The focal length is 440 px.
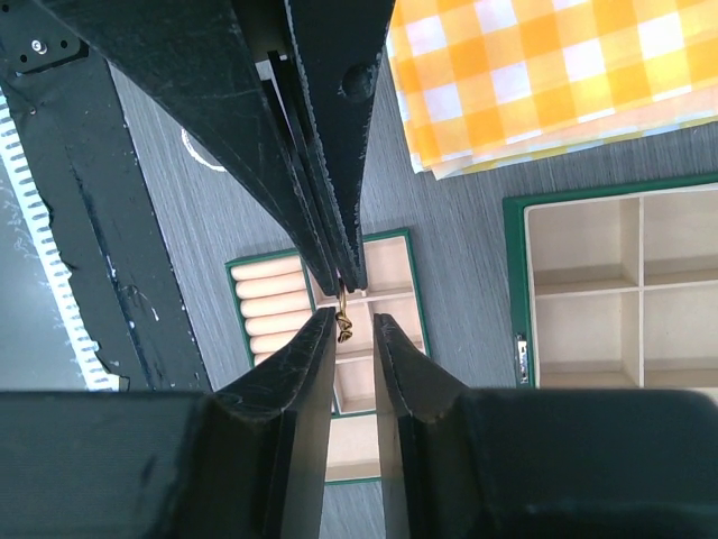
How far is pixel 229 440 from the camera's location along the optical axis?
0.145 ft

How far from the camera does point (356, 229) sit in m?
0.126

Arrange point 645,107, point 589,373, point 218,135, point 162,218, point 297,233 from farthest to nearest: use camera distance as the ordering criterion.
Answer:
1. point 162,218
2. point 589,373
3. point 645,107
4. point 297,233
5. point 218,135

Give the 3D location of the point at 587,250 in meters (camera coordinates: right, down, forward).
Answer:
(0.178, -0.014, 0.342)

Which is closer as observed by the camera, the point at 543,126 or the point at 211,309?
the point at 543,126

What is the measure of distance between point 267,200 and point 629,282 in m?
0.311

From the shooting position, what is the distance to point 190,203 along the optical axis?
15.02 inches

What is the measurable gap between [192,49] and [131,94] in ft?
1.186

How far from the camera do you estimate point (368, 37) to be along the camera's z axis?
0.264 ft

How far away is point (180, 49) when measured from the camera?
0.069 m

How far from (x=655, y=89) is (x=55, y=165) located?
0.491m

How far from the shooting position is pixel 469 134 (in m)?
0.334

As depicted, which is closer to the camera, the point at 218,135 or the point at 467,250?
the point at 218,135

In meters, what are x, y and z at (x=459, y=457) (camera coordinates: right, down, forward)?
(0.009, 0.017, 0.040)

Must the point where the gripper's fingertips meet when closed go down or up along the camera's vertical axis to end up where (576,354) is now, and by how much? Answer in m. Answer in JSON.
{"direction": "down", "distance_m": 0.052}

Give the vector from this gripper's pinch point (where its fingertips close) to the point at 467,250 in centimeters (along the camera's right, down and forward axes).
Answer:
(9.0, -3.3, 21.0)

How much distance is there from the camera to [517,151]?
0.334 m

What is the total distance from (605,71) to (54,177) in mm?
462

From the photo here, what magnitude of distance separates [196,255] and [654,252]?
0.376 metres

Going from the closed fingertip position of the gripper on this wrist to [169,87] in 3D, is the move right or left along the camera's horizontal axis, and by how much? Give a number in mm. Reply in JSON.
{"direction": "left", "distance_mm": 30}

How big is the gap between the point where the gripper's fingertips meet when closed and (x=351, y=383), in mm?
251

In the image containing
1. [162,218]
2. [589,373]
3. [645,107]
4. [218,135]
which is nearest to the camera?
[218,135]

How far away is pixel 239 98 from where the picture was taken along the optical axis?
0.268ft

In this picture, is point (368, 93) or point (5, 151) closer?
point (368, 93)

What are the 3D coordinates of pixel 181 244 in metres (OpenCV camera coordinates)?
(-0.160, -0.022, 0.390)

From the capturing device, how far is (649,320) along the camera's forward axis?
34.6cm

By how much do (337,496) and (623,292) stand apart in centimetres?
31.4
